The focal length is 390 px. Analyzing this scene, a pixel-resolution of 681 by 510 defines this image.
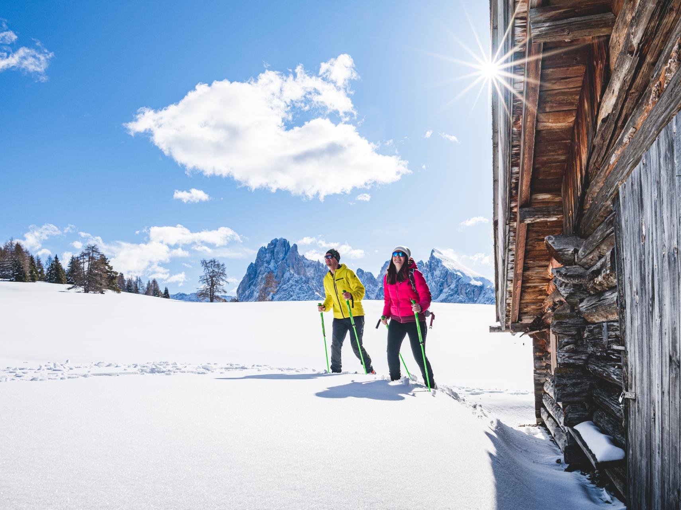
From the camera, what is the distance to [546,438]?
225 inches

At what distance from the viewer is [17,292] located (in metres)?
27.3

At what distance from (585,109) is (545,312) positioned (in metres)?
3.73

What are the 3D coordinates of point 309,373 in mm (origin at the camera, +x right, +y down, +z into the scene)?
(-456, 1777, 5795)

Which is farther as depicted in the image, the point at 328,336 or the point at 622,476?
the point at 328,336

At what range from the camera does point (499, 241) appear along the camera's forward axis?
566cm

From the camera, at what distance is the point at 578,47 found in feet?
10.2

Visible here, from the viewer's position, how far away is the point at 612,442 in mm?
2969

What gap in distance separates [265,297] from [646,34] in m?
57.1

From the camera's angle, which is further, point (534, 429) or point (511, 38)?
point (534, 429)

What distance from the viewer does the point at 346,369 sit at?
1201 cm

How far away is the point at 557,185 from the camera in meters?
4.51

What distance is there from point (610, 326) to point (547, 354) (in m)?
4.48

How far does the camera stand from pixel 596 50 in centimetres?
303

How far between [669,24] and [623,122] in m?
0.78

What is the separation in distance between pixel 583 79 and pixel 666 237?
2126mm

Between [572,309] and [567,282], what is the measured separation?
38cm

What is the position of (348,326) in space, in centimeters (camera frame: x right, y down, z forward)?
(13, 120, 643)

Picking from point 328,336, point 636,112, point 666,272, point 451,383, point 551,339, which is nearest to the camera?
point 666,272

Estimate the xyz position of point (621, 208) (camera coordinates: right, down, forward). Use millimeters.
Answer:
(1918, -318, 2589)

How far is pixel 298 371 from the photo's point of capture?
6.85 m

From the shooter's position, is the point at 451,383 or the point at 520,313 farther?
the point at 451,383

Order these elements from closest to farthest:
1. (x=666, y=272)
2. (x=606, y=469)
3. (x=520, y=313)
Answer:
1. (x=666, y=272)
2. (x=606, y=469)
3. (x=520, y=313)
